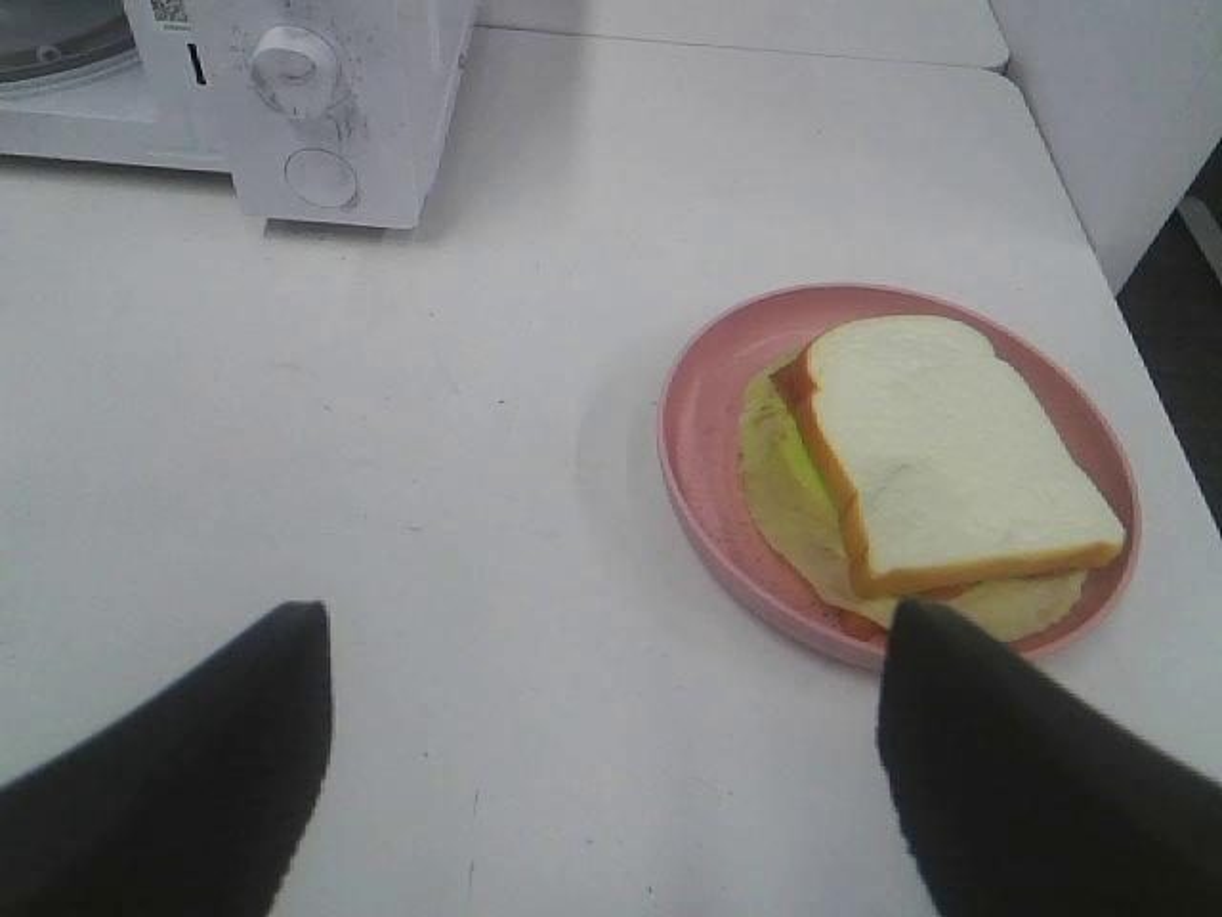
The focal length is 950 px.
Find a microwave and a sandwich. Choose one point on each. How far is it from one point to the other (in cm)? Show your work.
Microwave: pixel (316, 100), depth ≈ 43.5 cm
Sandwich: pixel (905, 469), depth ≈ 38.6 cm
Difference across the image ≈ 30.2 cm
Depth difference = 43.5 - 38.6 = 4.9 cm
Total distance = √(difference across the image² + depth difference²) = √(30.2² + 4.9²) = 30.6 cm
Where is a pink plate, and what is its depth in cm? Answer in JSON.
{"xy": [770, 325], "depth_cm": 47.9}
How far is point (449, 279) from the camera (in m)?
0.514
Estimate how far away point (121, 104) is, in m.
0.469
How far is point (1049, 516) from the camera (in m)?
0.379
